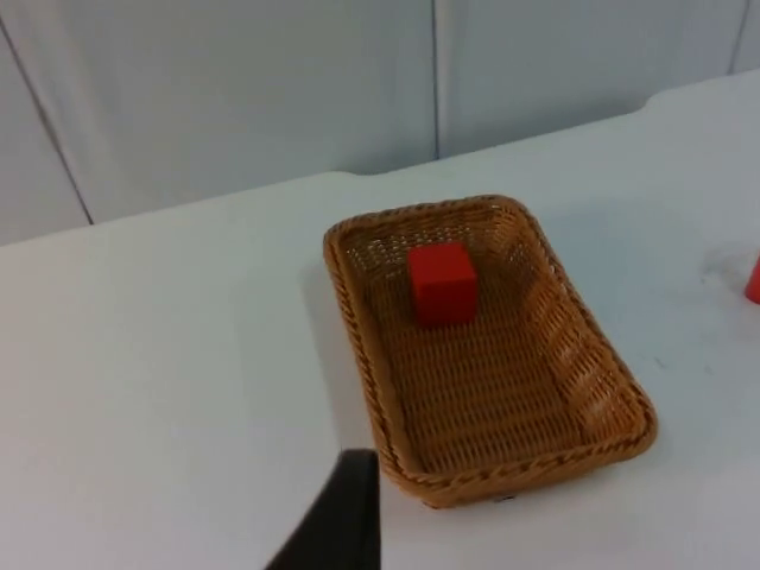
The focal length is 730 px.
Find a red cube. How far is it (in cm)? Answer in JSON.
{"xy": [444, 279], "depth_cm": 58.9}
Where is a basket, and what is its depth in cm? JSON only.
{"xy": [502, 404], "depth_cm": 56.3}
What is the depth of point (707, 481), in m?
0.52
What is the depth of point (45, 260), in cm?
74.8
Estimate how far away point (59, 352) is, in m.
0.65
